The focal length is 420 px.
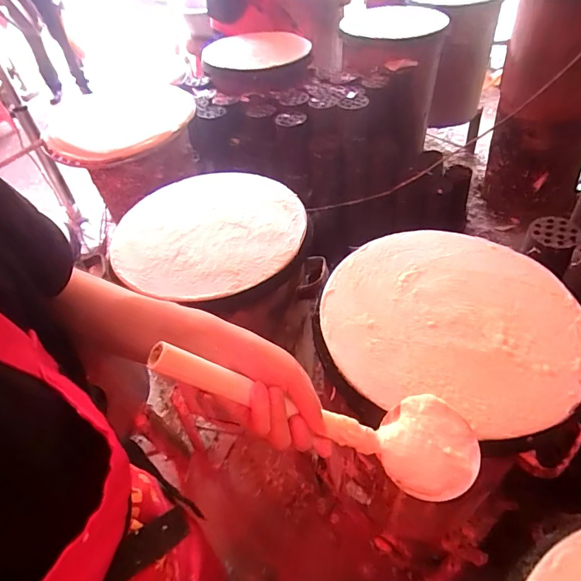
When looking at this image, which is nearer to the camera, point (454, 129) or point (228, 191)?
point (228, 191)

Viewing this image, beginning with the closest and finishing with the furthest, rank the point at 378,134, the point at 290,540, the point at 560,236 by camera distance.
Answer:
the point at 560,236 → the point at 290,540 → the point at 378,134

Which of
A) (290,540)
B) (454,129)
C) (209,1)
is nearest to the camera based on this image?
(290,540)

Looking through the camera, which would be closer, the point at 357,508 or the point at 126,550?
the point at 126,550

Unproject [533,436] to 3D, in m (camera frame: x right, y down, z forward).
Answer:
(0.290, 0.175, 0.503)

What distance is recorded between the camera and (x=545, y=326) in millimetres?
598

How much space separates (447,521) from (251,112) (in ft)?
4.081

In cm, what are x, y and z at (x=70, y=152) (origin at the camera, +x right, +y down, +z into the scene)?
(-53.6, -33.7, 102.6)

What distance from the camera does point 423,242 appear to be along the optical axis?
0.734m

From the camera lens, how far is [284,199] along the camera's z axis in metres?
0.849

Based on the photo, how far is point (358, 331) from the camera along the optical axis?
610mm

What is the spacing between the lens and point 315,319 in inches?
25.16

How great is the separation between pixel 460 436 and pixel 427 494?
0.212 ft

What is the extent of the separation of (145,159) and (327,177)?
569 millimetres

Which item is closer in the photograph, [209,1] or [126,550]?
[126,550]

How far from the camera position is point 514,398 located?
0.525 m

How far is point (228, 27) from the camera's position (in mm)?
1757

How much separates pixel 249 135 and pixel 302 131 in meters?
0.210

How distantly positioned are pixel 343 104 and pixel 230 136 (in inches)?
15.60

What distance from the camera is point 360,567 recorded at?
1092 millimetres

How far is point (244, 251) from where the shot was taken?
75.6 centimetres

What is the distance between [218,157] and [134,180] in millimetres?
484

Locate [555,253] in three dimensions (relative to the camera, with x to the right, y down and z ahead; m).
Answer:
(0.542, -0.075, 0.859)
